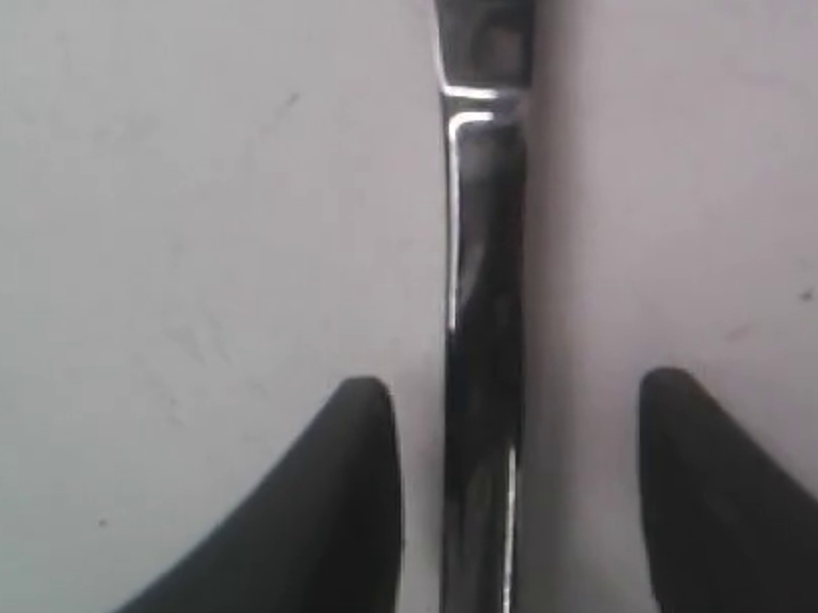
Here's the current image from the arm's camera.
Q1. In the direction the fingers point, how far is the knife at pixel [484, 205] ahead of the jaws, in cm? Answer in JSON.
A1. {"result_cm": 1.3}

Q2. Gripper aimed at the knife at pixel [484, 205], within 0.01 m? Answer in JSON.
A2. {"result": false}

